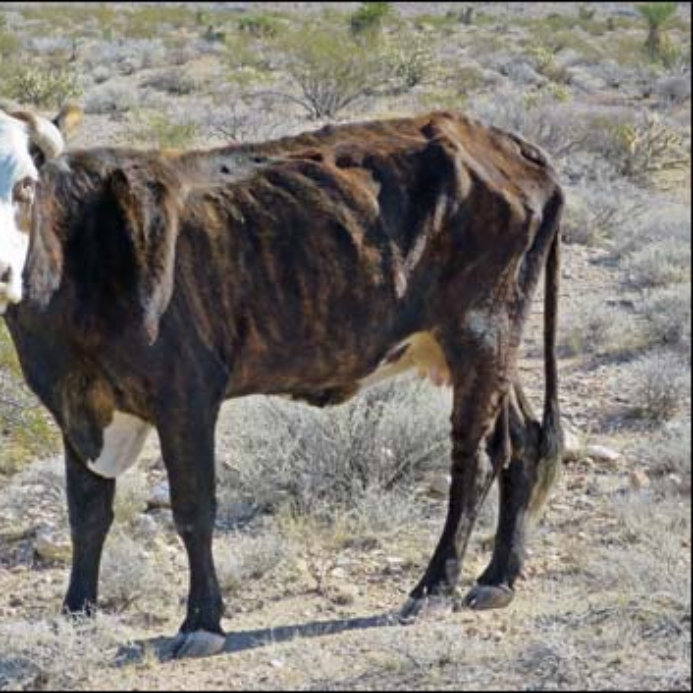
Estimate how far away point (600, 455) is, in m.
8.469
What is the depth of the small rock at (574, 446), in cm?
848.0
